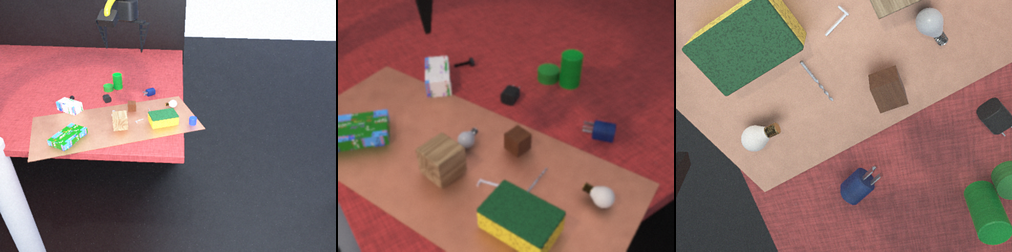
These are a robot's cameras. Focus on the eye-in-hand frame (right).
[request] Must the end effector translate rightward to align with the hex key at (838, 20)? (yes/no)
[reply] No
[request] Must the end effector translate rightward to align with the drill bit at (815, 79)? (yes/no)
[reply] No
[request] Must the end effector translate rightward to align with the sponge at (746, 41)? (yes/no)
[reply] No
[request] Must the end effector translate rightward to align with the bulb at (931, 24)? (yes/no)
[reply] Yes
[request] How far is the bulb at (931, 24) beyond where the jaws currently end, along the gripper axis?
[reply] 10.2 inches
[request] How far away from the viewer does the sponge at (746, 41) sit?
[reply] 14.7 inches
